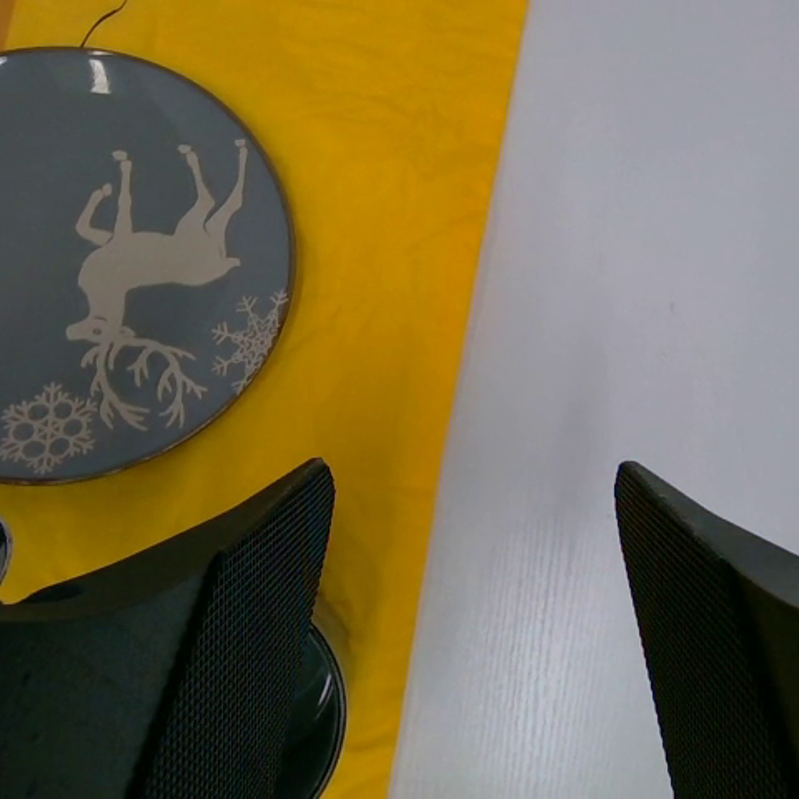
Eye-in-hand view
Best lateral move for the gripper to clear the yellow cloth at (373,100): right.
The position of the yellow cloth at (373,100), relative to the plate at (122,250) in the camera's left/right, up/down and forward/back directions, is 118mm right, 89mm up and 33mm forward.
